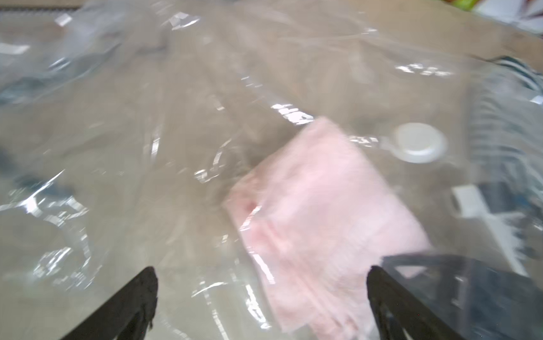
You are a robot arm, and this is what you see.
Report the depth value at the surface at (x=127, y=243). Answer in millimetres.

213mm.

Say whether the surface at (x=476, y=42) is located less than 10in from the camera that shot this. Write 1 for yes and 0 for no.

0

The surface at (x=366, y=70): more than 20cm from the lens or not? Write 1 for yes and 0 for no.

1

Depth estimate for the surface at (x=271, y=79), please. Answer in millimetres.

294mm.

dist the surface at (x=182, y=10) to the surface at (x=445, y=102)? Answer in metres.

0.439m.

